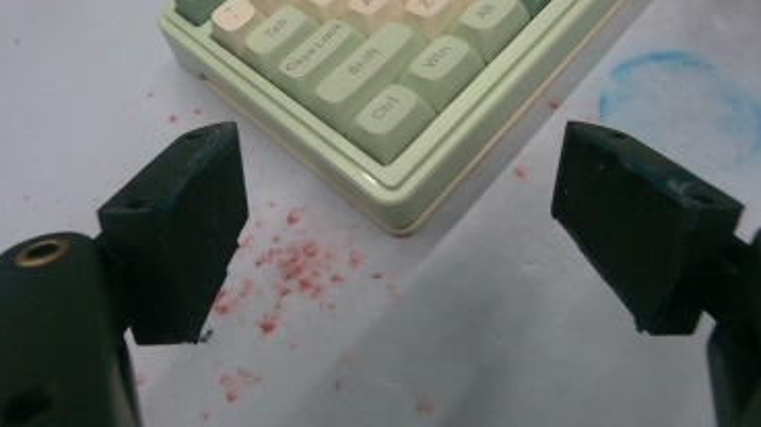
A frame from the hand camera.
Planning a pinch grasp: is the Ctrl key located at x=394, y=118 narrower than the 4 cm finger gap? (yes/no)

Yes

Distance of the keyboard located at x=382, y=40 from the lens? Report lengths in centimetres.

14.3 cm

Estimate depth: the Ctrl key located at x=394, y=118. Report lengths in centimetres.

12.8 cm

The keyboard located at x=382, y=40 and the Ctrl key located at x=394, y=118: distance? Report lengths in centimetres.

3.2 cm

